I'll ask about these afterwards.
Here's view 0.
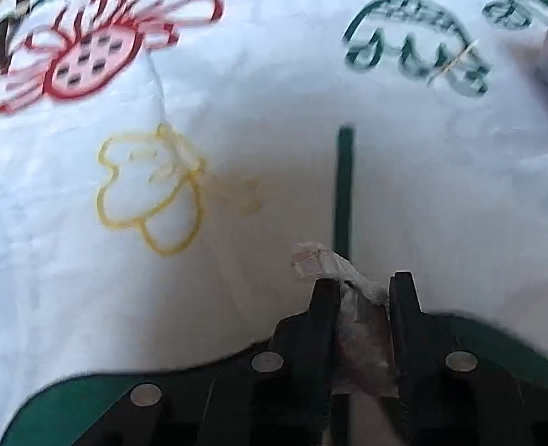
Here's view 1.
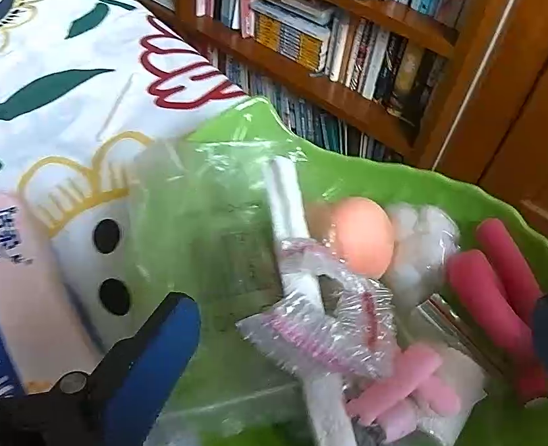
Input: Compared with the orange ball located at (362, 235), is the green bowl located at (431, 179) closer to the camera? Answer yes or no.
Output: No
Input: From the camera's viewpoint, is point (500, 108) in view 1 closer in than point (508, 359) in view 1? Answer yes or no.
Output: No
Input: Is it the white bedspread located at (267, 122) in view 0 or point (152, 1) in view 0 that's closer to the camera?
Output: The white bedspread located at (267, 122) in view 0
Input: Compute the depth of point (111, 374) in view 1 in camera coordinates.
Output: About 3.2 inches
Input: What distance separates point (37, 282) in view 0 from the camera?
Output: About 6.1 inches
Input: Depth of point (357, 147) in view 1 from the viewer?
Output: About 39.4 inches
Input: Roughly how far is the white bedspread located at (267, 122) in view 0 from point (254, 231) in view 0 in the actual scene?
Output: About 2.5 inches
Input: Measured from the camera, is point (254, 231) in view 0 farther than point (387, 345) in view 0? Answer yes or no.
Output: Yes
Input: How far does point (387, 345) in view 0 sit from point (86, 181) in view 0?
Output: About 6.1 inches
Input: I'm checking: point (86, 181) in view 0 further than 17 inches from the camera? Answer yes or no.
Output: No
